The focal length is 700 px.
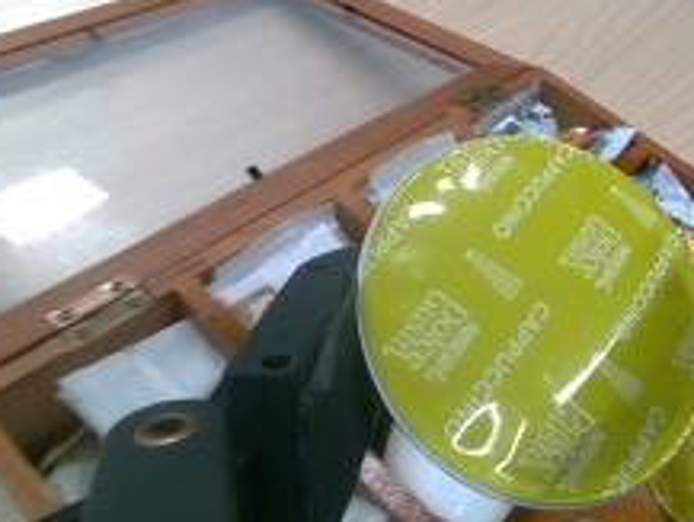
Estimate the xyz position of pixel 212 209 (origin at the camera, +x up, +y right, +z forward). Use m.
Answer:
(0.018, -0.044, 0.252)

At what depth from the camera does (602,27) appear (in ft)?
1.475

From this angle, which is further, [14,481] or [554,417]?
[14,481]

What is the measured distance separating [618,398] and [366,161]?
188mm

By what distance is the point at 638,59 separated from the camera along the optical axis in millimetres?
426

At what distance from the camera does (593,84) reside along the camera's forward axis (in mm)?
404

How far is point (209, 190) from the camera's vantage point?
1.042 ft

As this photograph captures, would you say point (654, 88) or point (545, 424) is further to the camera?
point (654, 88)

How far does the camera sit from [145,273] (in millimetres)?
229

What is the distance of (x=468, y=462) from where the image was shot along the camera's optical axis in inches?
3.46

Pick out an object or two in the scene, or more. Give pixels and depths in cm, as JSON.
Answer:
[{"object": "yellow-lidded Dolce Gusto Cappuccino capsule", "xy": [535, 315], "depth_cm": 9.2}]

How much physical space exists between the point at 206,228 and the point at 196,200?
0.240 feet

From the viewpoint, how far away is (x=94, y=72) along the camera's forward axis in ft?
1.181

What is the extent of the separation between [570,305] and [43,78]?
12.71 inches

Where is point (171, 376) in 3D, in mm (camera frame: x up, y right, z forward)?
(-33, -49, 214)

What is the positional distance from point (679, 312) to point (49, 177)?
28.2 cm

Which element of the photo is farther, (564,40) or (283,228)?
(564,40)

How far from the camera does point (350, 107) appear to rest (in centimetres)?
36.1
